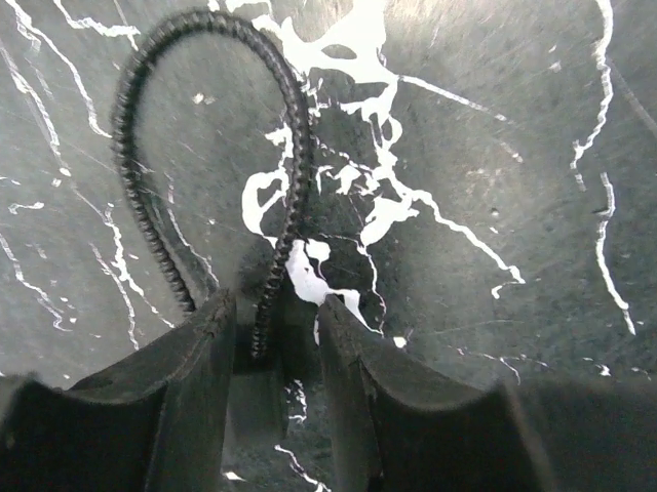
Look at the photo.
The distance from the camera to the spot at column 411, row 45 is 122mm.
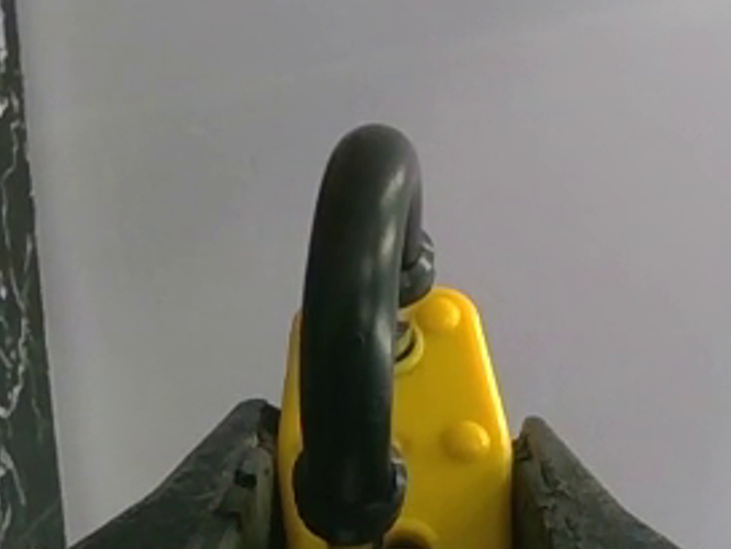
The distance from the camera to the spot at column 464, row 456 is 125mm.
